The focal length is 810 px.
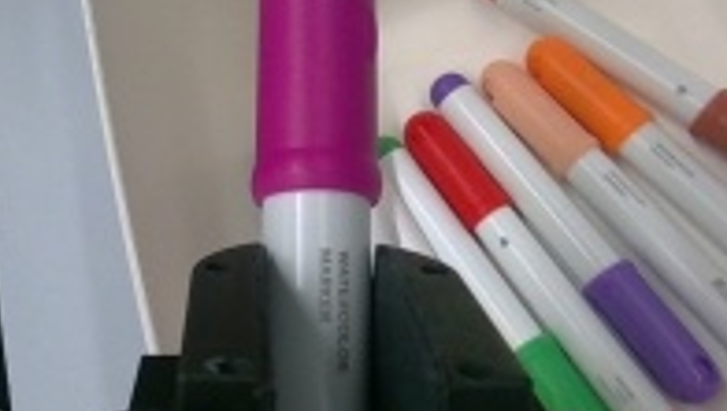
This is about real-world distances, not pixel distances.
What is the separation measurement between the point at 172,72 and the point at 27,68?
0.589 feet

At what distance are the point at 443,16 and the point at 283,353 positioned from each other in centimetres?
22.7

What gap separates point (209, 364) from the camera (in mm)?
77

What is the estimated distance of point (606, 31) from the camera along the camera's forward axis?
11.15 inches

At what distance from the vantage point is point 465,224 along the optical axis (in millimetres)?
277

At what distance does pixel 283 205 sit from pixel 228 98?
0.13 m

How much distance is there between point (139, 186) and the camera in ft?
0.54

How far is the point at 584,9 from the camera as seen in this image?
0.947ft

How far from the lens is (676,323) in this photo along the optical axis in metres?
0.26

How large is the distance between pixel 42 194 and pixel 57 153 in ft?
0.06

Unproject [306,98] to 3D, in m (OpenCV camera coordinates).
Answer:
(-0.008, -0.015, 0.113)

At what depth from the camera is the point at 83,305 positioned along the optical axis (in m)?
0.32

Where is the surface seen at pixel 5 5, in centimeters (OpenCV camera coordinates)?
(-16.8, -9.5, 36.2)

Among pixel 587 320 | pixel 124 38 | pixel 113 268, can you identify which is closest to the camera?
pixel 124 38

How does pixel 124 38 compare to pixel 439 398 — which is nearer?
pixel 439 398

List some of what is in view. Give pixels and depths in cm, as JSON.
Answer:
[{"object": "marker", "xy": [313, 179], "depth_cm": 10.9}]

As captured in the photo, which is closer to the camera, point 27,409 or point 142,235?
point 142,235

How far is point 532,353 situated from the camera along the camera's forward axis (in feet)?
0.84
